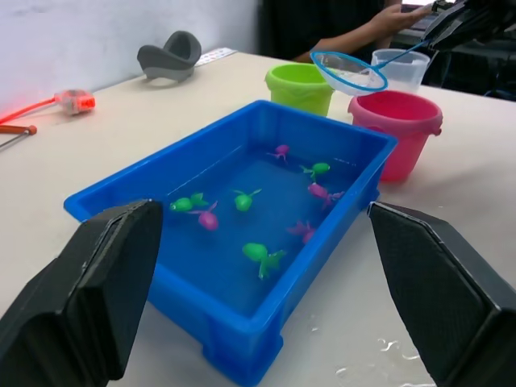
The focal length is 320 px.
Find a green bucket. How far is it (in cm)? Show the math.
Location: (296, 85)
Opposite edges: (266, 75), (331, 94)
Apparent span = sqrt((331 - 266)**2 + (94 - 75)**2) = 68 px
Real span ~ 10.5 cm
Depth = focal length * real span / apparent span = 320 * 10.5 / 68 = 49.4 cm
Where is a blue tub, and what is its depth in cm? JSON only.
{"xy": [246, 340], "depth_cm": 17.5}
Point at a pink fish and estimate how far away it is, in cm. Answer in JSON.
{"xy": [208, 221], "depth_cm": 32.1}
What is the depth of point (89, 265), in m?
0.06
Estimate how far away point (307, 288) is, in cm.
27.3
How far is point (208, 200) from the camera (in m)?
0.37
